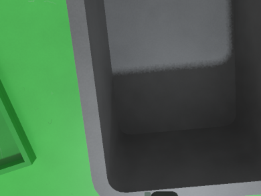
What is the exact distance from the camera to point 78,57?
0.16 metres

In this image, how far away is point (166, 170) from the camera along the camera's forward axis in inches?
7.56

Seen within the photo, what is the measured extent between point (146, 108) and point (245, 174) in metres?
0.09

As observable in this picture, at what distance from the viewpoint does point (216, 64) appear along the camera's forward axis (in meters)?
0.23

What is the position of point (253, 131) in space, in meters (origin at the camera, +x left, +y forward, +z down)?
(-0.077, 0.206, 0.021)

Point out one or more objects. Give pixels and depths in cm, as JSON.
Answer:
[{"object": "bin", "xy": [185, 61], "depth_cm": 23.5}]

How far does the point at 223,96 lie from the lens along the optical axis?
0.791ft

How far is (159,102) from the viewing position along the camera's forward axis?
244 millimetres

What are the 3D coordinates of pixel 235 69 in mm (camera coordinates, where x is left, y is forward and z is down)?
(-75, 235, -21)

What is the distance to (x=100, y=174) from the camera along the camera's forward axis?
0.17 m

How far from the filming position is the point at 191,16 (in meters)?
0.23

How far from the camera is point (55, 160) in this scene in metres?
0.26

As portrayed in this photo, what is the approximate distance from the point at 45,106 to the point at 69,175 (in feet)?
0.19
